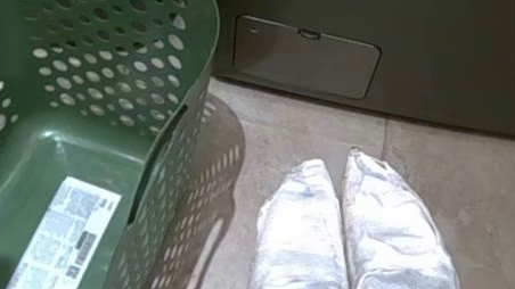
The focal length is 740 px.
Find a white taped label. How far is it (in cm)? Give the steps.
Location: (42, 286)
Opposite edges: (28, 247), (84, 275)
Size in pixels = √((84 − 28)² + (275 − 247)²) = 63 px
Physical size ≈ 7.2 cm
Distance = focal length × physical size / size in pixels = 740 × 7.2 / 63 = 84.6 cm
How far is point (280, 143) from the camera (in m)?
0.922
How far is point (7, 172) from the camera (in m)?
0.861
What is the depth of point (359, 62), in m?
0.845
